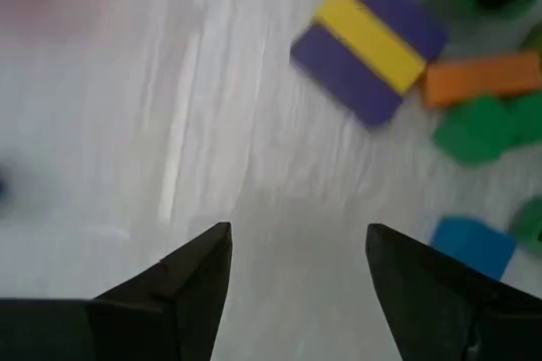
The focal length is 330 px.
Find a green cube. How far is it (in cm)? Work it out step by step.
Pixel: (475, 133)
Endpoints: (454, 109), (500, 155)
Span in pixels = √((500 - 454)² + (155 - 109)²) = 65 px
Physical span ≈ 3.9 cm
Depth = focal length × physical span / span in pixels = 330 × 3.9 / 65 = 19.8 cm
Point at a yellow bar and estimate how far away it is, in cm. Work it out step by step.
Pixel: (345, 16)
Endpoints: (357, 56), (386, 24)
Span in pixels = √((386 - 357)² + (56 - 24)²) = 43 px
Physical span ≈ 2.8 cm
Depth = focal length × physical span / span in pixels = 330 × 2.8 / 43 = 21.5 cm
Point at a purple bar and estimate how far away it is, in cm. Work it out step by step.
Pixel: (319, 53)
Endpoints: (301, 37), (391, 118)
Span in pixels = √((391 - 301)² + (118 - 37)²) = 121 px
Physical span ≈ 7.5 cm
Depth = focal length × physical span / span in pixels = 330 × 7.5 / 121 = 20.5 cm
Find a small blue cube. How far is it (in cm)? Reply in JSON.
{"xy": [466, 240], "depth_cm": 18.4}
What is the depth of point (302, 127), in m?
0.21
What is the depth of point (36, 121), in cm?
21.2
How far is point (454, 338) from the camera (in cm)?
6.3
